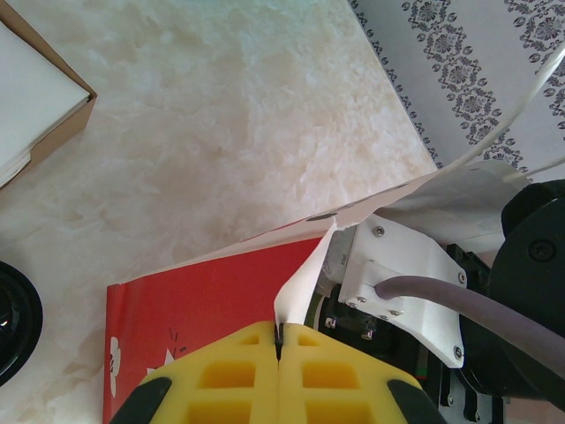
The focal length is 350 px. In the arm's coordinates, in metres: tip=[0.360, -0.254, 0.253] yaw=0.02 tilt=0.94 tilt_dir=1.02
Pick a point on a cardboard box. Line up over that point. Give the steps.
Cardboard box: pixel (16, 24)
Going straight down, the gripper lands at: (119, 327)
Error right in the image: about -0.094 m
Error up in the image: about 0.202 m
Image right, in the arm's axes = (cos(yaw), sin(yaw)) = (cos(0.02), sin(0.02)) = (1.000, 0.020)
Image up, in the arm's axes = (-sin(yaw), cos(yaw)) = (-0.020, 1.000)
Move = error right * image right + error up * image up = -0.094 * (1.000, 0.020) + 0.202 * (-0.020, 1.000) = (-0.098, 0.200) m
Target = tip + move = (0.360, -0.254) + (-0.098, 0.200) = (0.262, -0.054) m
Length of the move = sqrt((-0.098)^2 + 0.200^2) = 0.223 m
Lined up to begin with (within 0.02 m)? 0.223 >= 0.02, so no
